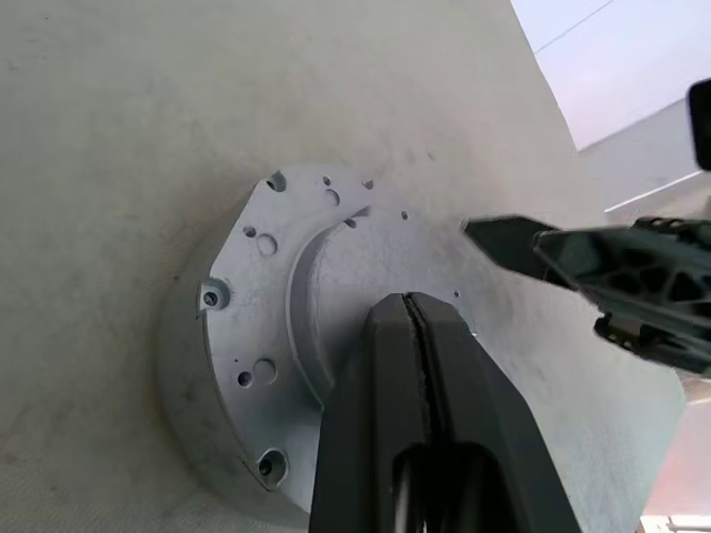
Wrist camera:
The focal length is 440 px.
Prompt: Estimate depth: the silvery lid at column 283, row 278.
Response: ~101 millimeters.

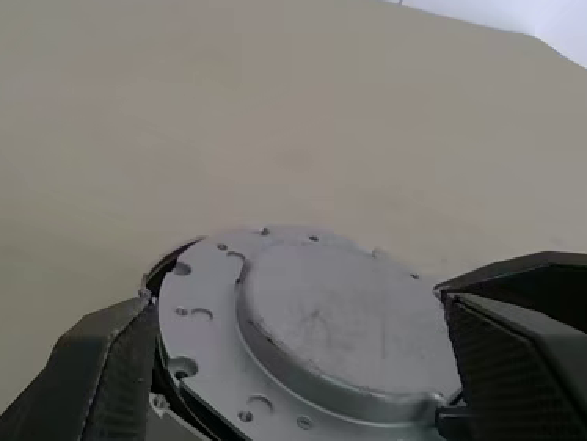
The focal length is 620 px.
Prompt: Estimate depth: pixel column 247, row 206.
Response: ~266 millimeters.

